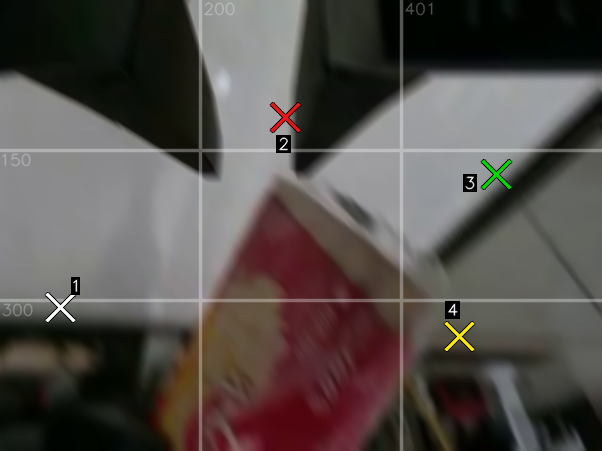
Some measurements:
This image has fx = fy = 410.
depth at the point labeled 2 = 0.330 m
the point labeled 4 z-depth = 3.327 m
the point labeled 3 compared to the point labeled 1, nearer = the point labeled 3
